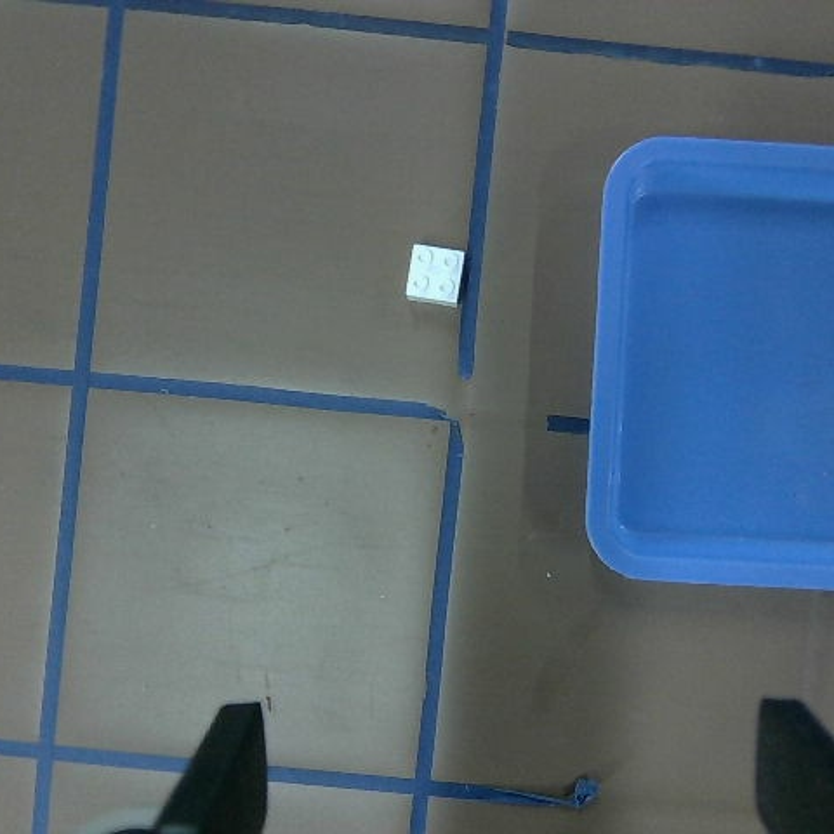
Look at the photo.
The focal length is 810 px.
(1) Which way, up or down in its own camera frame, should the end effector shift to point directly at the blue tray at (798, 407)?
Solution: up
(2) How far ahead of the fingertips, along the approach axis, is the blue tray? A rough figure will do.
Solution: 36 centimeters
(3) Compute the lateral displacement of the blue tray from the center of the fingertips. A rough figure will do.
Solution: right by 20 centimeters
